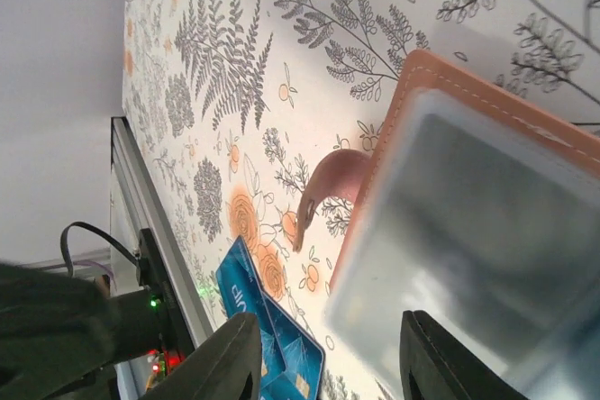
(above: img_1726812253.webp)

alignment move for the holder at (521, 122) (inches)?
1.7 inches to the right, 1.9 inches up
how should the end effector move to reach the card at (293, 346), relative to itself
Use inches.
0.9 inches to the left, 3.4 inches down, 2.9 inches forward
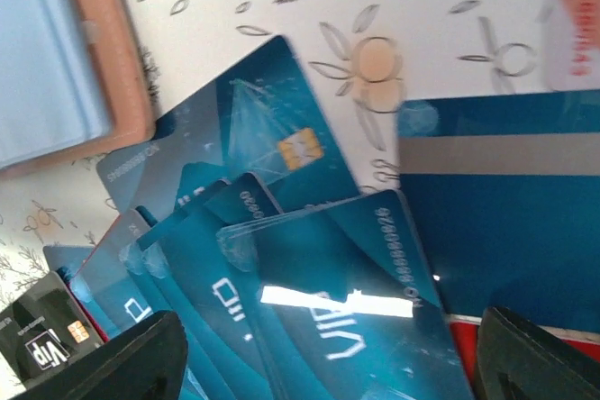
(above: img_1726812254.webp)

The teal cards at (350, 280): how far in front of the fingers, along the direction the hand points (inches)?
Around 0.5 inches
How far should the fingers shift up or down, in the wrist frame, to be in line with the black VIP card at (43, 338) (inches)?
2.5 inches down
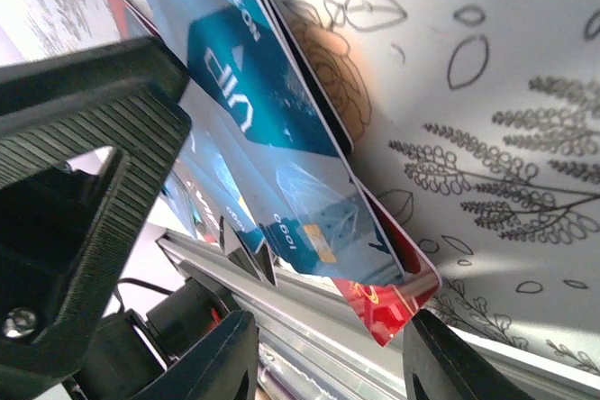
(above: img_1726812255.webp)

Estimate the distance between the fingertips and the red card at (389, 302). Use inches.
Around 0.6 inches
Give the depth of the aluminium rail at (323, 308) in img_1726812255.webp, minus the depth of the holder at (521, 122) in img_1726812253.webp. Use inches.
3.8 inches
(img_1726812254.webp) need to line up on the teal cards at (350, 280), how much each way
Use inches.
0.1 inches to the right, 0.2 inches up
